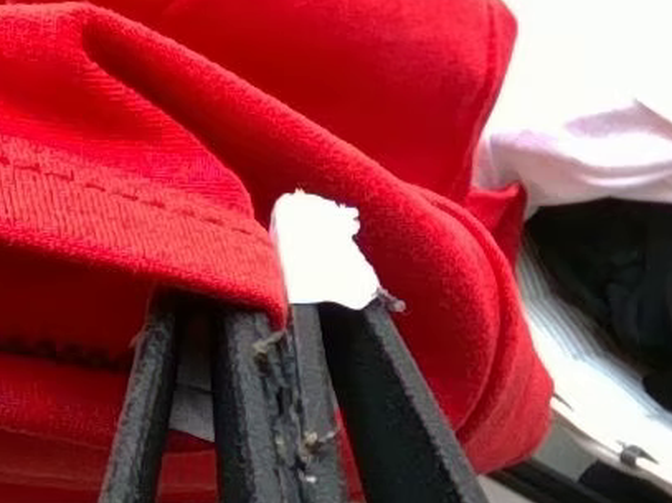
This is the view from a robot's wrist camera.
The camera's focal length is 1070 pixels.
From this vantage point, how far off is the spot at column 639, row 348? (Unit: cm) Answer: 47.5cm.
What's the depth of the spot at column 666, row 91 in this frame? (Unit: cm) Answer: Approximately 42.4cm.
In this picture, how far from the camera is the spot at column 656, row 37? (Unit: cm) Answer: 43.2cm.
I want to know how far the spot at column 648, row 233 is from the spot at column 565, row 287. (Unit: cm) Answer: 5.2cm
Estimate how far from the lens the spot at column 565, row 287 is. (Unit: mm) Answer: About 506mm from the camera.
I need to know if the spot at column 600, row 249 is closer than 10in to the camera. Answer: No.
